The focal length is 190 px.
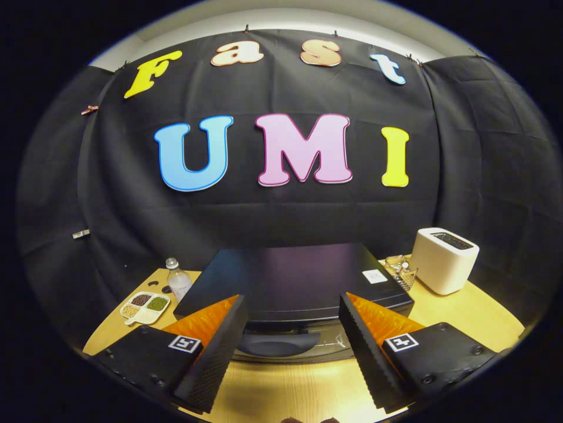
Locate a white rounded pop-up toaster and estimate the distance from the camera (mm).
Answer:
[444,259], 351 mm

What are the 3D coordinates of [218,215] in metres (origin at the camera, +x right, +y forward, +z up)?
(-0.231, 0.676, -0.014)

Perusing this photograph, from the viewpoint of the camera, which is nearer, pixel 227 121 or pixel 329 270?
pixel 329 270

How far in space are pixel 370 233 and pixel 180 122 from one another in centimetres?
92.4

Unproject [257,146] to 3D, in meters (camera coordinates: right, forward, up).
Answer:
(-0.087, 0.649, 0.266)

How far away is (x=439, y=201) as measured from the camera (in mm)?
754

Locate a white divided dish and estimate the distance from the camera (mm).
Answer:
[145,307], 369 mm

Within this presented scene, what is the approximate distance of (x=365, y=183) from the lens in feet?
2.30

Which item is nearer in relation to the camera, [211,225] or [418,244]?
[418,244]

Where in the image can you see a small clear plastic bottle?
(179, 280)

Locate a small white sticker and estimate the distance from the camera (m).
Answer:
(374, 276), 0.245 m

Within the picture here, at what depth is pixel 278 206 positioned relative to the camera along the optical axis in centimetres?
68.7

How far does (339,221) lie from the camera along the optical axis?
713 millimetres

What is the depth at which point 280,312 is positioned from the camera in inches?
7.65

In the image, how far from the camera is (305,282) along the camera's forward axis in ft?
0.83

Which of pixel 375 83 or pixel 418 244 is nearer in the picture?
pixel 418 244

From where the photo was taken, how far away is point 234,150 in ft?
2.11

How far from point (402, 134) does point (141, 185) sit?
1140 millimetres

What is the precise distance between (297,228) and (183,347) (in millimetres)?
658

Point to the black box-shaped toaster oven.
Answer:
(292, 279)

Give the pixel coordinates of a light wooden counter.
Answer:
(287, 390)

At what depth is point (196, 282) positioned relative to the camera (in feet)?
0.85

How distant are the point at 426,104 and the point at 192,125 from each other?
3.828ft
